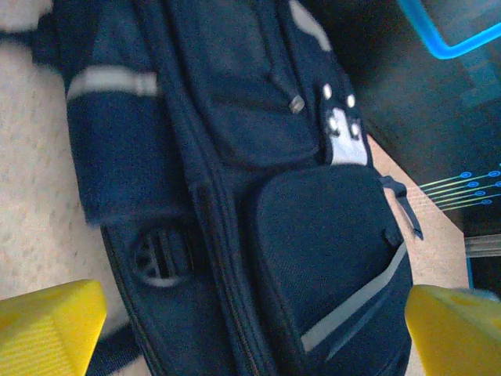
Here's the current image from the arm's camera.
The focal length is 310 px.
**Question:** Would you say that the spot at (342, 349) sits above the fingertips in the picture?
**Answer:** no

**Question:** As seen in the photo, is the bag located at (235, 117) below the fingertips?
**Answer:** no

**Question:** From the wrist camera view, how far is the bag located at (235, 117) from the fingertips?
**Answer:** roughly 0.147m

